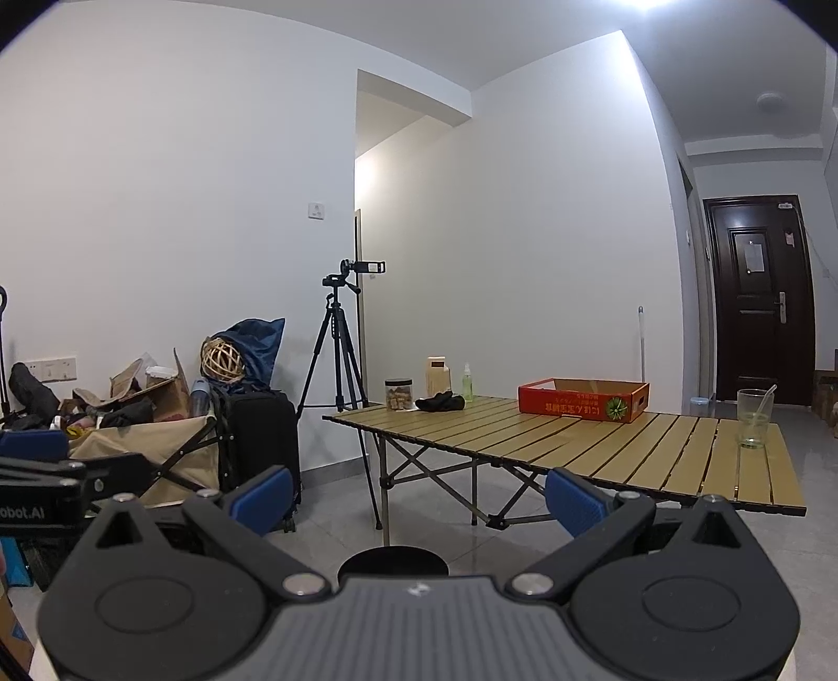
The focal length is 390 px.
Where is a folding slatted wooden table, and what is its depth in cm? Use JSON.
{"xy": [602, 446], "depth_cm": 70.0}
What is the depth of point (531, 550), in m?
1.188
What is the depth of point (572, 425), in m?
0.887
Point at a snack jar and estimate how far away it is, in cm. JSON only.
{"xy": [397, 393], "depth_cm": 120.6}
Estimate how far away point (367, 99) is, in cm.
261.5
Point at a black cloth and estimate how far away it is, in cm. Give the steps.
Pixel: (440, 402)
Opposite edges: (415, 403), (464, 400)
Size in the image = √((464 − 415)² + (403 − 400)²) = 49 px
Real size ≈ 14.8 cm
Depth = focal length × real size ÷ size in the image = 390 × 14.8 ÷ 49 = 117.8 cm
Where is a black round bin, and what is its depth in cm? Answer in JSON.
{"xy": [393, 563], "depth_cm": 78.8}
